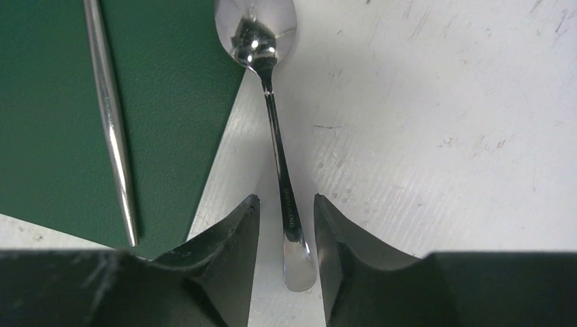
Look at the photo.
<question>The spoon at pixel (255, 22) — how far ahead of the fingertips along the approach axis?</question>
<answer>About 5.5 cm along the axis.</answer>
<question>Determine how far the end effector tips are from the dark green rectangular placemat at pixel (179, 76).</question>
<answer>My estimate: 8.0 cm.</answer>
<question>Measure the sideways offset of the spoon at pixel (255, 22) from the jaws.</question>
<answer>About 1.4 cm left.</answer>
